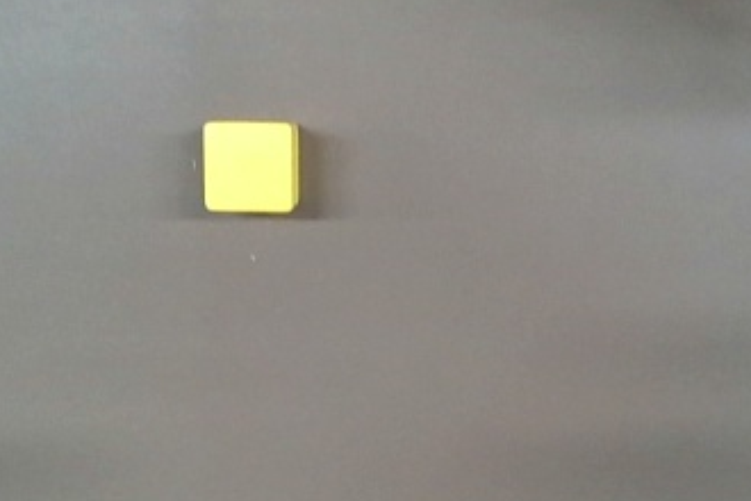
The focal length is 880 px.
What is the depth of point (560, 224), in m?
0.55
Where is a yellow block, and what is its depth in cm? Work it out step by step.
Position in the image: (249, 155)
Edge pixels: (205, 167), (296, 167)
Size in pixels = 296 - 205 = 91 px
Actual size ≈ 5.1 cm
Distance from the camera = focal length * actual size / size in pixels = 880 * 5.1 / 91 = 49.3 cm
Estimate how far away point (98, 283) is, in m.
0.56
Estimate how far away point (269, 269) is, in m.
0.56
